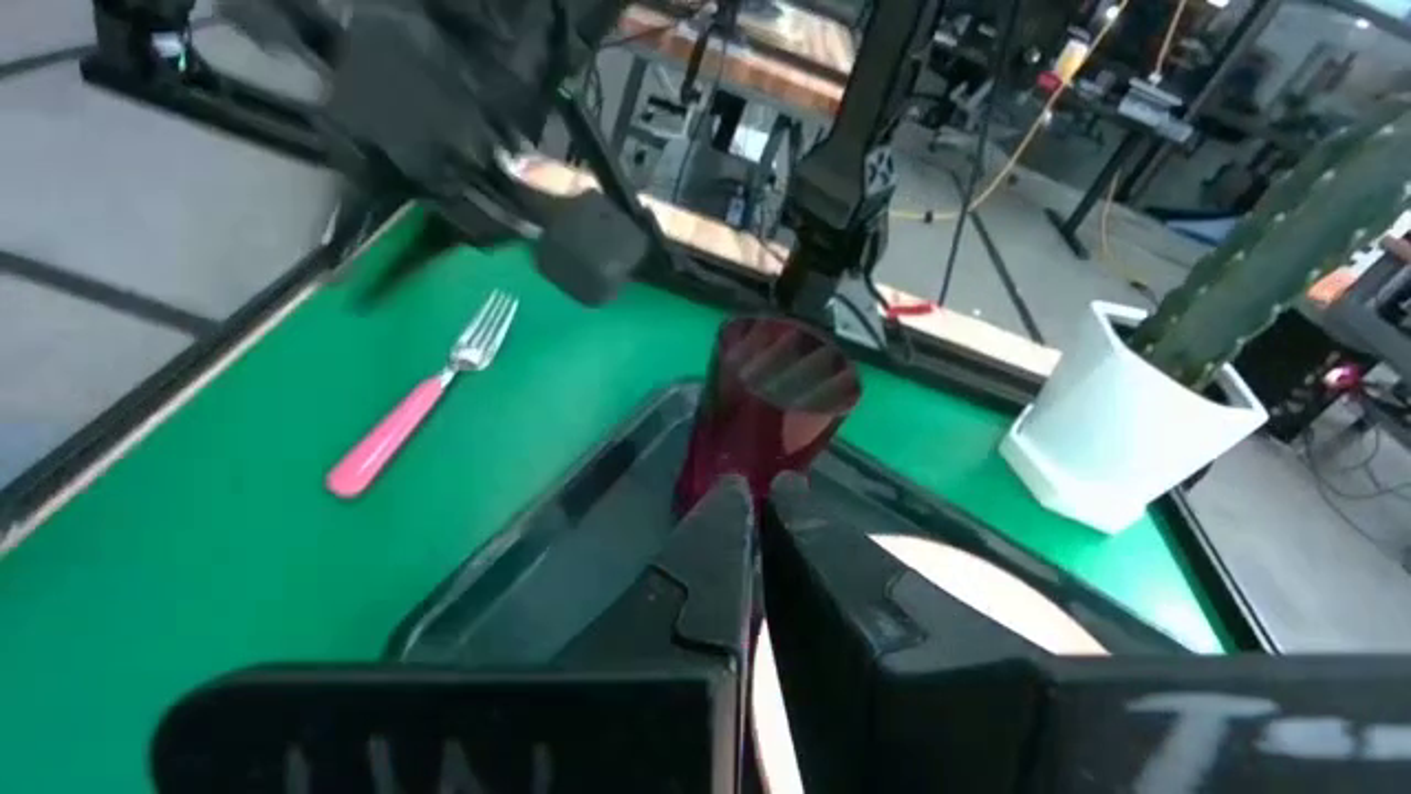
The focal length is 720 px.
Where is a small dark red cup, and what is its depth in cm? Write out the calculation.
Location: (790, 415)
Edge pixels: (697, 406), (827, 443)
Size in pixels = √((827 - 697)² + (443 - 406)²) = 135 px
Physical size ≈ 7.4 cm
Depth = focal length × physical size / size in pixels = 720 × 7.4 / 135 = 39.5 cm
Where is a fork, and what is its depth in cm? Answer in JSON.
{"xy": [481, 338], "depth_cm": 51.1}
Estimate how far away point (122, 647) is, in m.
0.291
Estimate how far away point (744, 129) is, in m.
2.710
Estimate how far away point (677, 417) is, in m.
0.502
